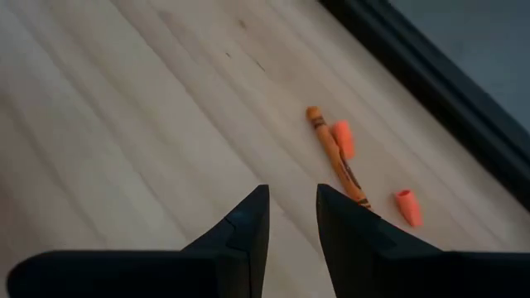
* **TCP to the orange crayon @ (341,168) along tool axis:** 65 millimeters
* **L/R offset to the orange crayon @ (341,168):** Right: 37 millimeters
